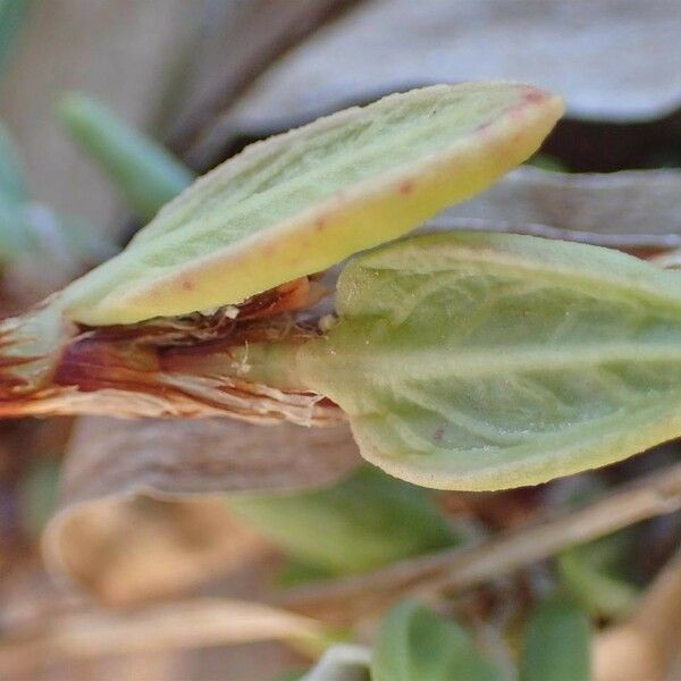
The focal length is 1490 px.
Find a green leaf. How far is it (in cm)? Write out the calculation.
Position in the image: (314, 199)
Edges: (66, 308), (553, 97)
Size in the image = sqrt((553 - 66)^2 + (308 - 97)^2) = 531 px
True size ≈ 1.4 cm
Depth = focal length * true size / size in the image = 1490 * 1.4 / 531 = 3.9 cm
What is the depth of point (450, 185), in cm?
3.7
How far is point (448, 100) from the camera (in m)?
0.040
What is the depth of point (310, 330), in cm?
4.4
